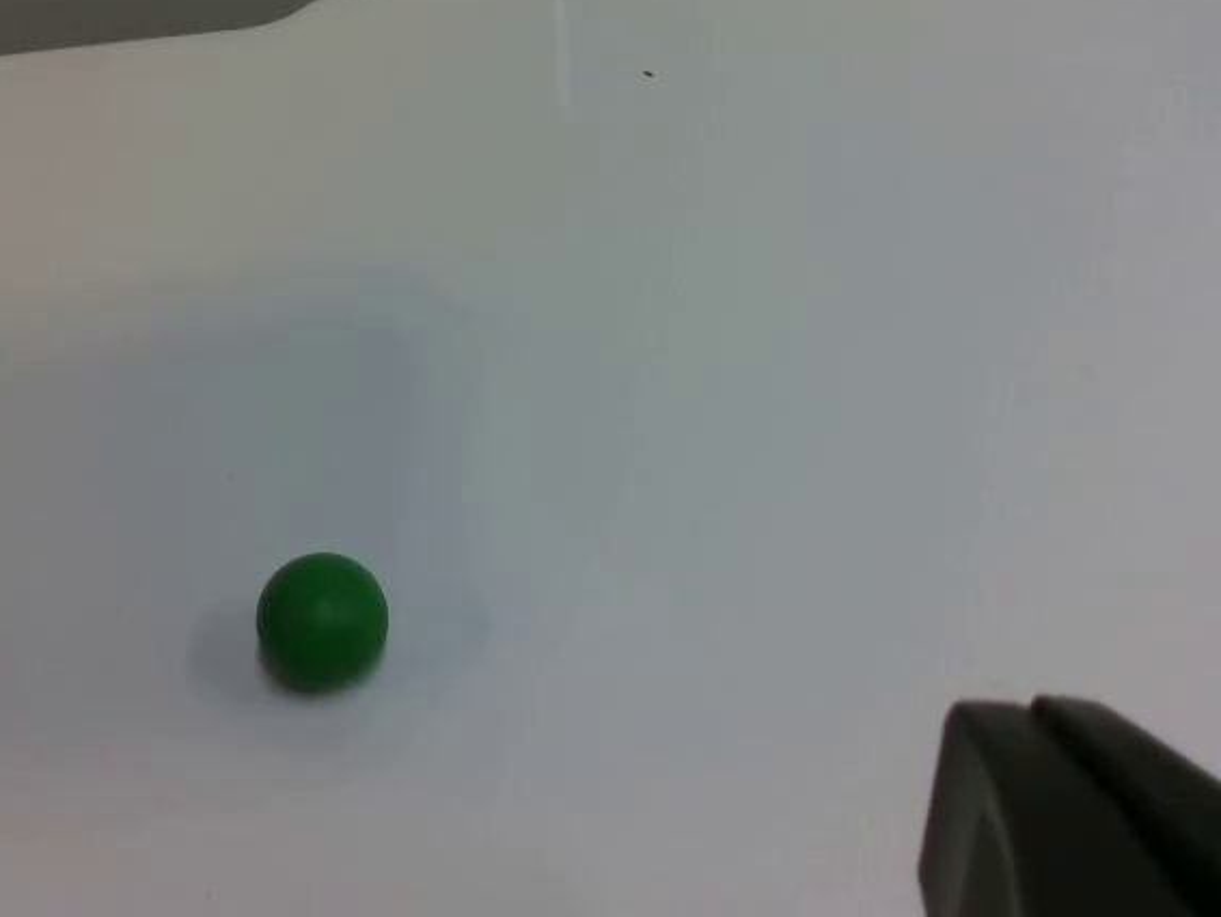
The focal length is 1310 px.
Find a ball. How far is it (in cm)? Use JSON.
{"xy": [322, 622], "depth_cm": 42.3}
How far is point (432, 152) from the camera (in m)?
0.640
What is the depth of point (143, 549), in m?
0.491
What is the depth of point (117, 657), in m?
0.460
